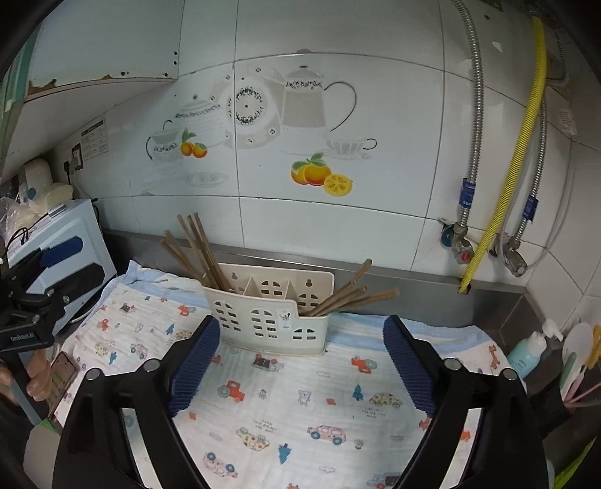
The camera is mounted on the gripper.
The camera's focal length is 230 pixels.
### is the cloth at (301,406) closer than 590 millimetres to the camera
yep

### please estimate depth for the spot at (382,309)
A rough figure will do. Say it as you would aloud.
four hundred thirty-three millimetres

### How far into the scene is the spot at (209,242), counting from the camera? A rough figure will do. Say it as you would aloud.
four hundred eighty-two millimetres

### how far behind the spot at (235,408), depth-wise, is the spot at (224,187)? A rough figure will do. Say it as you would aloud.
one hundred twelve millimetres

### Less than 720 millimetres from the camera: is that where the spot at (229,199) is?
yep

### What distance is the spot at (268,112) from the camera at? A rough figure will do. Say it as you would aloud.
three hundred thirteen millimetres

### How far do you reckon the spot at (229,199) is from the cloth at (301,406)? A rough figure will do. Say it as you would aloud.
three hundred seventy-nine millimetres

